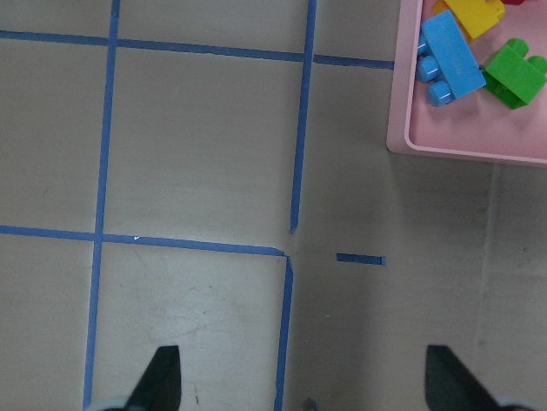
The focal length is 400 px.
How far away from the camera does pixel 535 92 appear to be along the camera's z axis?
45.3 centimetres

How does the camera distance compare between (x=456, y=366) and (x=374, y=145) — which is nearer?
(x=456, y=366)

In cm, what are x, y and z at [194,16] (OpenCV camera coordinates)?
(-9.7, -23.1, 49.3)

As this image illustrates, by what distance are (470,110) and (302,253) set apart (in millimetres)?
268

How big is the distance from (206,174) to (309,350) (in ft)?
0.830

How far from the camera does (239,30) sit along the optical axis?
49.3cm

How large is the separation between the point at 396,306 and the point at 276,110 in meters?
0.284

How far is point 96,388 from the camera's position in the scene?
50.7 cm

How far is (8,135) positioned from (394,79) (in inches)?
18.77

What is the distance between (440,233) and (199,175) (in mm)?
305

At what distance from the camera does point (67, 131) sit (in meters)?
0.499

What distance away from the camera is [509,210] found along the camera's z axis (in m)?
0.494

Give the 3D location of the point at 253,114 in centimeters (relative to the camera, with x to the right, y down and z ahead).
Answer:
(-2.5, -11.2, 49.5)

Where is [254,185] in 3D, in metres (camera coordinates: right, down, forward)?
(-0.024, -0.024, 0.498)

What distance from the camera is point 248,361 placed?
1.652 feet

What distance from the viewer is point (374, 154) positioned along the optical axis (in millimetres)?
495

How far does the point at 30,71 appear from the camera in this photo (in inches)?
19.56

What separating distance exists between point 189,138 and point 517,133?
401 millimetres

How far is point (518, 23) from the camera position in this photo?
0.486m

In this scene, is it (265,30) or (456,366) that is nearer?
(456,366)

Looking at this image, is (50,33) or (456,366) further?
(50,33)
